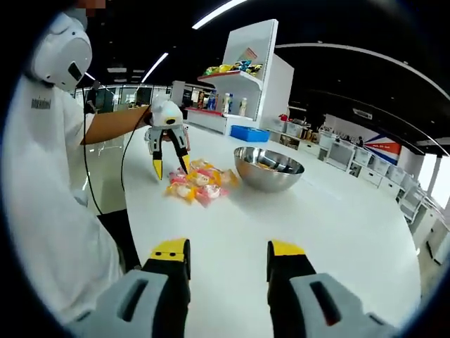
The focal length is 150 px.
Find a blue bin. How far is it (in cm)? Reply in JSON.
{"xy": [251, 133], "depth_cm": 103.9}
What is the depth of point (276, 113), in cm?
321.0
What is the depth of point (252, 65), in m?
1.102
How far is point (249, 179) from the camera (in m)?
0.352
